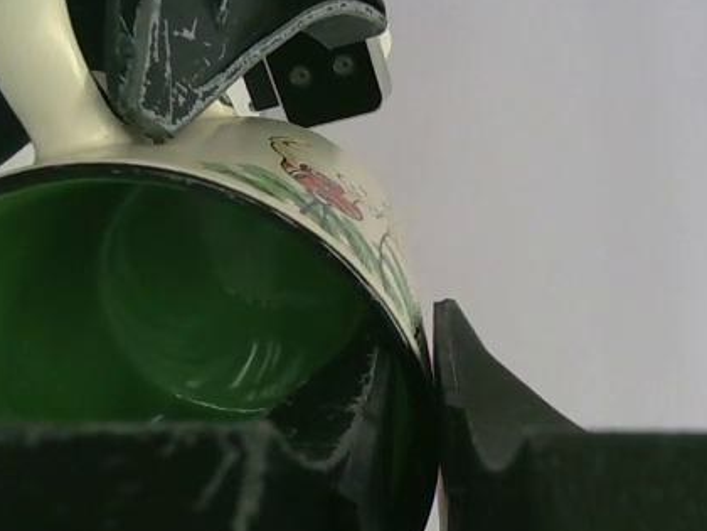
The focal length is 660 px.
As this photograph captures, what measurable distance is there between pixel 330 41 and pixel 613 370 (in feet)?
1.34

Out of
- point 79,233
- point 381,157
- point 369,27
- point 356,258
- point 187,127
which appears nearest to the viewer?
point 356,258

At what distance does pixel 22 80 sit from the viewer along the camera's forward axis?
0.12 m

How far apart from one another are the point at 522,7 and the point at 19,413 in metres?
0.63

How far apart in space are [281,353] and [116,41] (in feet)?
0.29

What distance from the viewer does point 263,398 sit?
17.5 centimetres

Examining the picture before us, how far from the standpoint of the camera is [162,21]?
12.1cm

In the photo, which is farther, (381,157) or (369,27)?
(381,157)

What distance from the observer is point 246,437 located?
0.117ft

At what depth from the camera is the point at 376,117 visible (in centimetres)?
69.0

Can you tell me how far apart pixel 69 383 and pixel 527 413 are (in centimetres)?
11.9

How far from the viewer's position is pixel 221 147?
0.13 meters

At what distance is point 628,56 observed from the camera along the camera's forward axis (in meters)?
0.58

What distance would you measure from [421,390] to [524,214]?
501 mm

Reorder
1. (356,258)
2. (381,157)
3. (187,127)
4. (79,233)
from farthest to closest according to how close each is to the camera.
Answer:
(381,157) → (79,233) → (187,127) → (356,258)

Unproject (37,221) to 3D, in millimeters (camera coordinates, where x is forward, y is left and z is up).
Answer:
(147, 67, 10)

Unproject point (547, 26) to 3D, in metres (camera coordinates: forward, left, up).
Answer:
(0.627, -0.194, 0.239)

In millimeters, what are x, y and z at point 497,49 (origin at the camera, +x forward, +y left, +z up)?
(646, -146, 219)

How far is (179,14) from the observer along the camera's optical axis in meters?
0.13

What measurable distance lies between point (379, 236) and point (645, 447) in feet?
0.33

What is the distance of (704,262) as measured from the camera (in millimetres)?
509

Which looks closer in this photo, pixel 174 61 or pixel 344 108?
pixel 174 61

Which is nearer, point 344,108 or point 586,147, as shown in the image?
point 344,108
